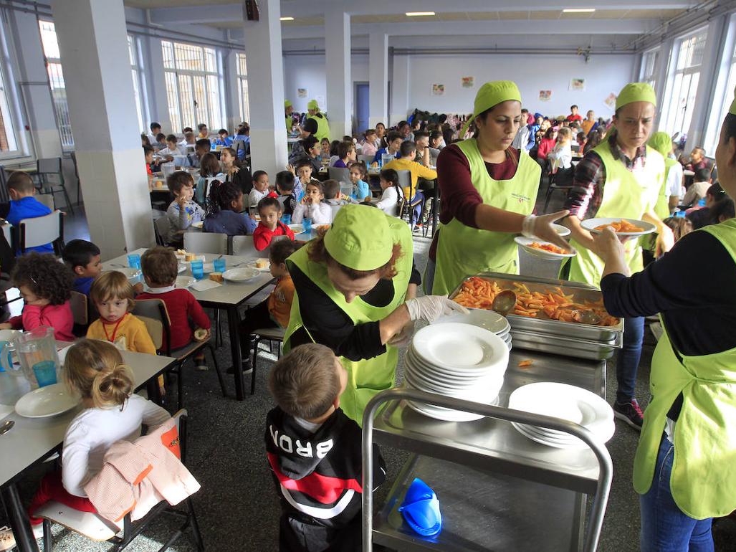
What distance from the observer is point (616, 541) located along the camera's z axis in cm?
210

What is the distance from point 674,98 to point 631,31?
2266 mm

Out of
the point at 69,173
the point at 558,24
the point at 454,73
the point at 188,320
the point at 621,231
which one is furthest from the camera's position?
the point at 454,73

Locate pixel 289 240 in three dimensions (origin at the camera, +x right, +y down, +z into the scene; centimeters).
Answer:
(-48, -22, 306)

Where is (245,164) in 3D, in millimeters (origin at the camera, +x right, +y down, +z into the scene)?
(-1916, -1745, 7791)

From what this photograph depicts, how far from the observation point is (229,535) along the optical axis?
7.09ft

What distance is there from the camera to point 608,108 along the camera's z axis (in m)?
16.1

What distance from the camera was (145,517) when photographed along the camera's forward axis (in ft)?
5.79

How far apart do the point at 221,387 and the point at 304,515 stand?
1889 mm

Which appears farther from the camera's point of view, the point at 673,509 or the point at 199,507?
the point at 199,507

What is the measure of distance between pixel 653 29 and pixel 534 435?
15.2 metres

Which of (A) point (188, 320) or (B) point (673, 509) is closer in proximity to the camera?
(B) point (673, 509)

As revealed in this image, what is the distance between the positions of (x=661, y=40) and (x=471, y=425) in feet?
47.5

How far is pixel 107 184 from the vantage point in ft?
15.8

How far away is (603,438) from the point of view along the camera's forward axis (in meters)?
1.10

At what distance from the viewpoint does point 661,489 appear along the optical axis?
3.89 ft

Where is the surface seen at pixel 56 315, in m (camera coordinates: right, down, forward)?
(-1.63, 0.20, 2.62)

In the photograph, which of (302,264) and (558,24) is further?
(558,24)

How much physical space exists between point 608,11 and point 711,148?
4759 mm

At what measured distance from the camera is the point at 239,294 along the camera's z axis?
3.02 meters

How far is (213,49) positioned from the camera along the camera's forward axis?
15.6 meters

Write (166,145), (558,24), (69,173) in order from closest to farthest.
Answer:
(69,173)
(166,145)
(558,24)

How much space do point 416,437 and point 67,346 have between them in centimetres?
196
